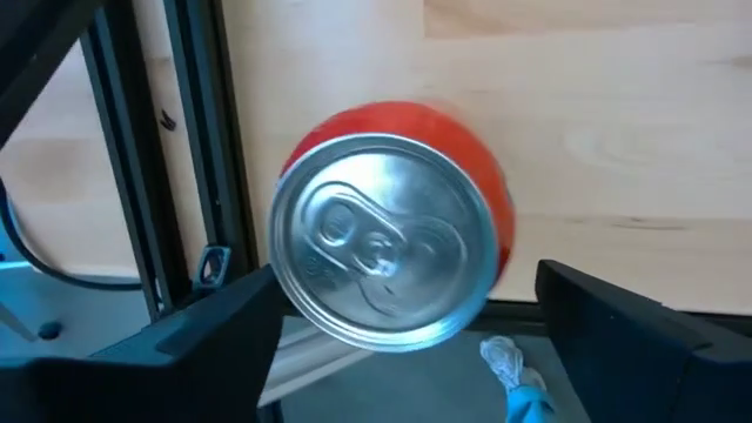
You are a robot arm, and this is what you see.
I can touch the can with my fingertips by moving 0.3 inches to the left, 1.0 inches up and 0.6 inches back.
